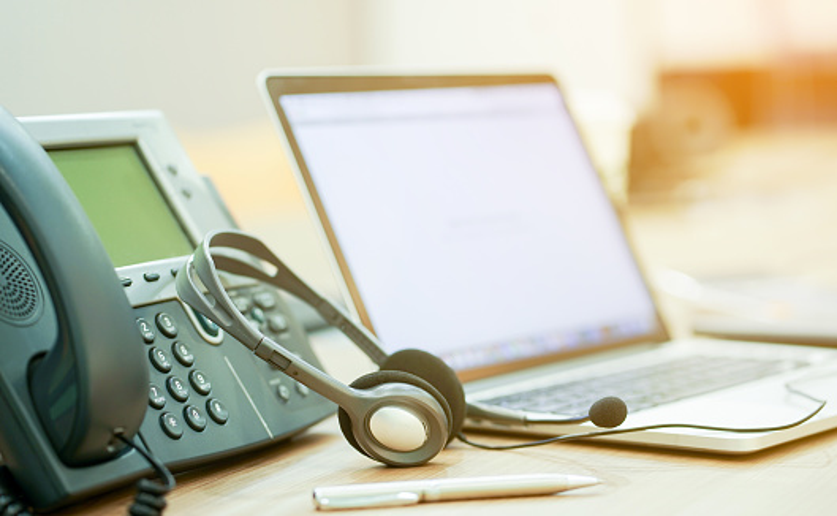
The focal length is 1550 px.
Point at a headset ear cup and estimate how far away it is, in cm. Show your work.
Position in the image: (390, 379)
Endpoints: (337, 410), (434, 388)
Span in the image = sqrt((434 - 337)^2 + (410 - 388)^2) = 99 px
True span ≈ 5.0 cm
Depth = focal length * true span / span in the image = 1550 * 5.0 / 99 = 78.3 cm
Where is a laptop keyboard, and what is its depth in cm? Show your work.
Position in the image: (646, 385)
Endpoints: (481, 401), (804, 363)
Span in the image = sqrt((804 - 481)^2 + (401 - 363)^2) = 325 px
True span ≈ 19.8 cm
Depth = focal length * true span / span in the image = 1550 * 19.8 / 325 = 94.4 cm
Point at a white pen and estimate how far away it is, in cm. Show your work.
Position in the image: (443, 489)
Endpoints: (314, 499), (598, 480)
Span in the image = sqrt((598 - 314)^2 + (499 - 480)^2) = 285 px
True span ≈ 13.3 cm
Depth = focal length * true span / span in the image = 1550 * 13.3 / 285 = 72.3 cm
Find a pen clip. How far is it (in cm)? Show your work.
Position in the image: (364, 500)
Endpoints: (314, 502), (420, 499)
Span in the image = sqrt((420 - 314)^2 + (502 - 499)^2) = 106 px
True span ≈ 4.9 cm
Depth = focal length * true span / span in the image = 1550 * 4.9 / 106 = 71.7 cm
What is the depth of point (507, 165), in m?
1.083
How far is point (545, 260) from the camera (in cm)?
106.5
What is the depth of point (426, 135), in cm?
104.1
